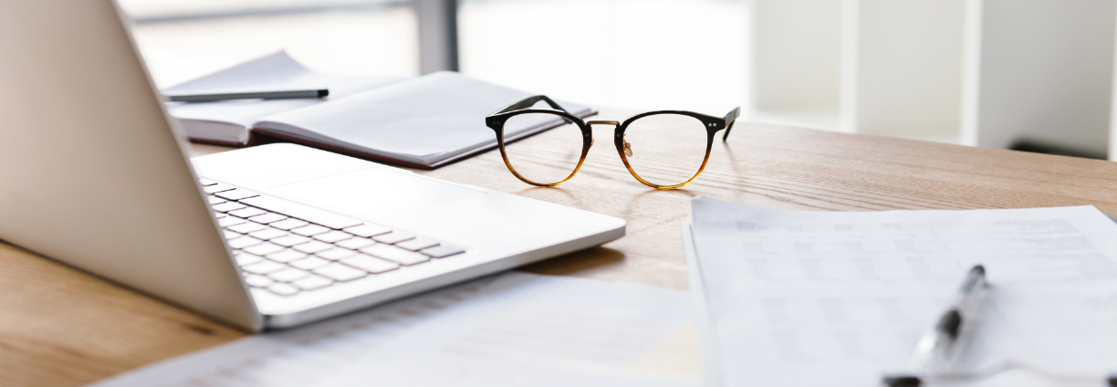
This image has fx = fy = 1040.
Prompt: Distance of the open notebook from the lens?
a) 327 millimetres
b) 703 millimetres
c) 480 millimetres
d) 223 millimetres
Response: b

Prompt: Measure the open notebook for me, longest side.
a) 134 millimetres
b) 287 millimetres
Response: b

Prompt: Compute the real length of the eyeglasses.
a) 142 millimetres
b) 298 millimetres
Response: a

